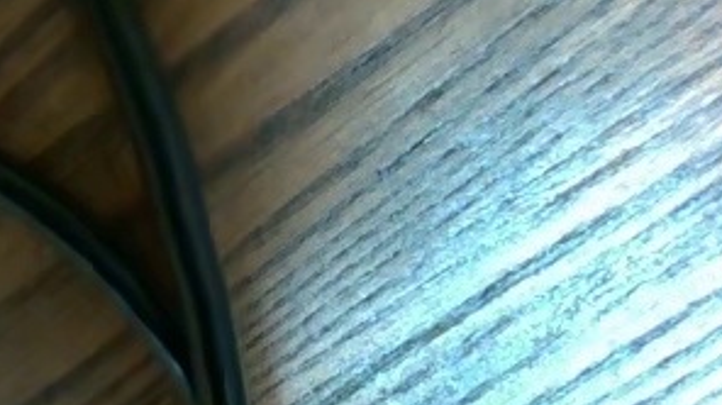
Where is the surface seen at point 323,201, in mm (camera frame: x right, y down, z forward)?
(-4, 0, 79)

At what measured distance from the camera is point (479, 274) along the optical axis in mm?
86

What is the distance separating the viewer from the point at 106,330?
8.1cm

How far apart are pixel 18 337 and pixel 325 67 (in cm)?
4.3

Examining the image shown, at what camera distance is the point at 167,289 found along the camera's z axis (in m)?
0.08

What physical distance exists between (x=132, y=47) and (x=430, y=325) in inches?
1.68

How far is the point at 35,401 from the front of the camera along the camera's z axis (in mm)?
83

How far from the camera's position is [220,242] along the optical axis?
7.9 cm

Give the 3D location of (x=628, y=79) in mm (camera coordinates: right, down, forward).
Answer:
(25, -12, 80)

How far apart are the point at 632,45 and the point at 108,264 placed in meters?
0.05

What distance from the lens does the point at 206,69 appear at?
0.07 m

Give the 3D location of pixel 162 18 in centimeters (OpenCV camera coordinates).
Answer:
(-1.8, -1.6, 7.0)

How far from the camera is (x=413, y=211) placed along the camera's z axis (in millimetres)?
81

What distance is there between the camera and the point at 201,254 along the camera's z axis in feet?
0.26

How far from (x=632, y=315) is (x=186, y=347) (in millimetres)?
49

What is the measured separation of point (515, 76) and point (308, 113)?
0.065 feet

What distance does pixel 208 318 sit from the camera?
80 millimetres
